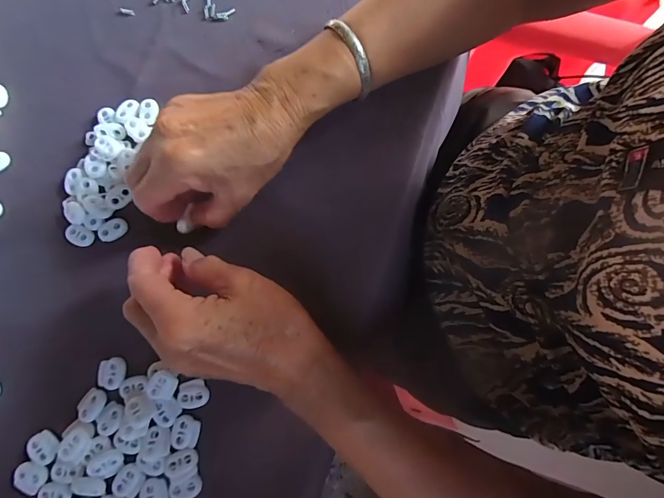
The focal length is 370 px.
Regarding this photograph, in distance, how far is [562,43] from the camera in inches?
13.44

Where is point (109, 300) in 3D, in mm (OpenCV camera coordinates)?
(-173, 39, 312)

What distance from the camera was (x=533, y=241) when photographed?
0.246 metres

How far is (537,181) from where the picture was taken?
25.6 cm

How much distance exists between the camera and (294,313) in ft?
0.769

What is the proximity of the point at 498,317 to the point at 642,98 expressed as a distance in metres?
0.167

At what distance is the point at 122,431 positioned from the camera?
288mm

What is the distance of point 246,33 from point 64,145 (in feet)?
0.603

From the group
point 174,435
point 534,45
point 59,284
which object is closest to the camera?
point 174,435

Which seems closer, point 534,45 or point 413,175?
point 413,175

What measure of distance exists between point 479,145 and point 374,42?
5.49 inches

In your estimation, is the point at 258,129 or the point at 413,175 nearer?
the point at 258,129

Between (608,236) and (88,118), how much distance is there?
401 millimetres

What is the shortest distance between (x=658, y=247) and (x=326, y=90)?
8.29 inches

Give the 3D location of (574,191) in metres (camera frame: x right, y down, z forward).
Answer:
(0.155, -0.037, 0.225)

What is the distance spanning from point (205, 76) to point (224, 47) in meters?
0.033

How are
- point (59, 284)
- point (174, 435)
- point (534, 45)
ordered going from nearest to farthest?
point (174, 435) → point (59, 284) → point (534, 45)

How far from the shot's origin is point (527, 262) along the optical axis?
0.254 m

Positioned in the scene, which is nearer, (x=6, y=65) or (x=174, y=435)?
(x=174, y=435)

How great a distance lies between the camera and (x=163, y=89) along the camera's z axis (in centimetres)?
32.9

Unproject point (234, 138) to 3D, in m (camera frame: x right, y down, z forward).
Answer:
(-0.063, -0.073, 0.245)

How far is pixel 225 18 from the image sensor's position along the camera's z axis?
0.334 meters

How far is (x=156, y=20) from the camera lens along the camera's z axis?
0.341 m
